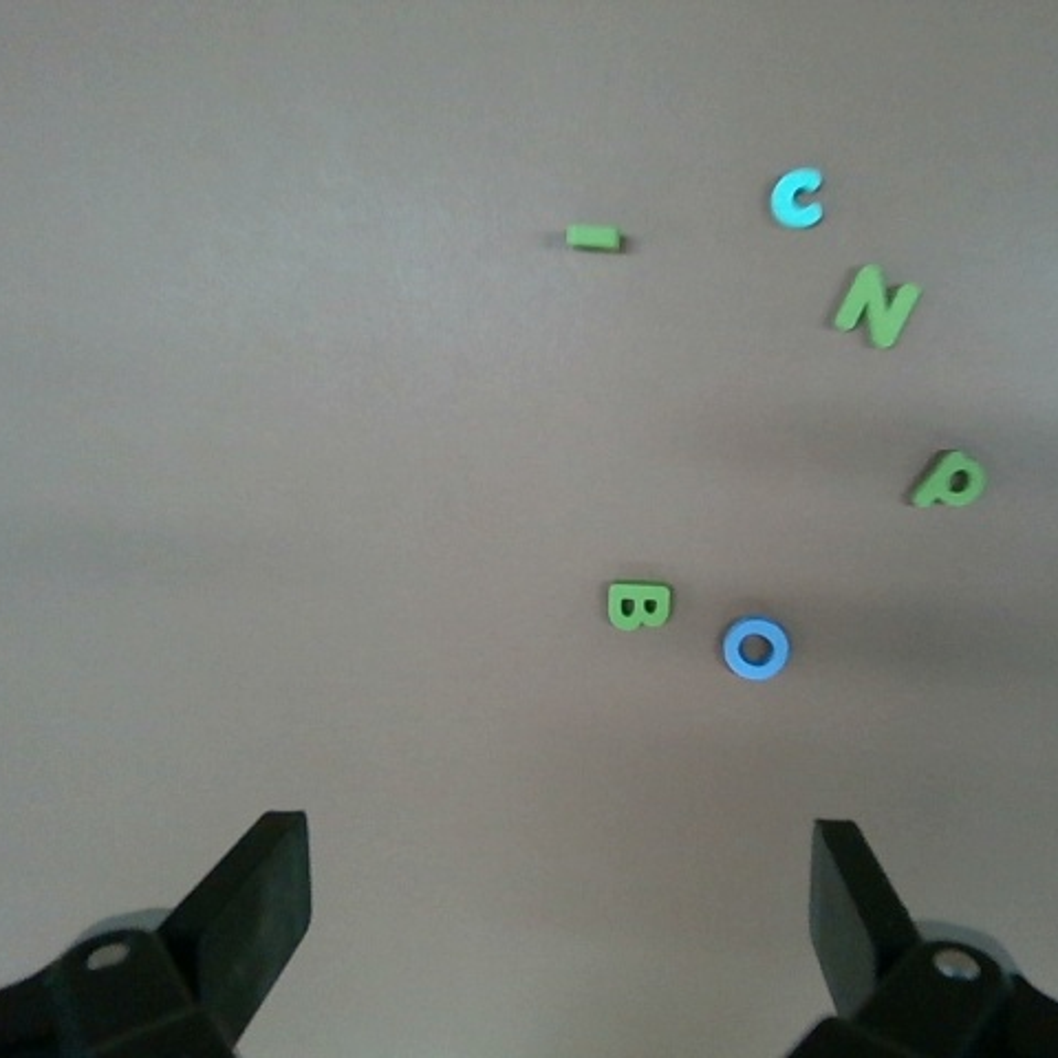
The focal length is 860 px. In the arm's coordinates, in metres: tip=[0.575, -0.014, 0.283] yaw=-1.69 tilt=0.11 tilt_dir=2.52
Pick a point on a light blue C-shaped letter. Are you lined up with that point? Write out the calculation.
Light blue C-shaped letter: pixel (801, 181)
Going straight down, the gripper lands at: (625, 557)
Gap right in the picture ≈ 0.084 m
Gap up in the picture ≈ 0.179 m
Picture right, in the arm's axes = (cos(yaw), sin(yaw)) = (cos(-1.69), sin(-1.69)) = (-0.119, -0.993)
Picture up, in the arm's axes = (-sin(yaw), cos(yaw)) = (0.993, -0.119)
Move = gap right × picture right + gap up × picture up = 0.084 × (-0.119, -0.993) + 0.179 × (0.993, -0.119) = (0.168, -0.105) m
Goal = tip + move = (0.575, -0.014) + (0.168, -0.105) = (0.743, -0.119) m
Length of the move = √(0.168² + (-0.105)²) = 0.198 m
Lined up (within 0.02 m)? 0.198 ≥ 0.02, so no
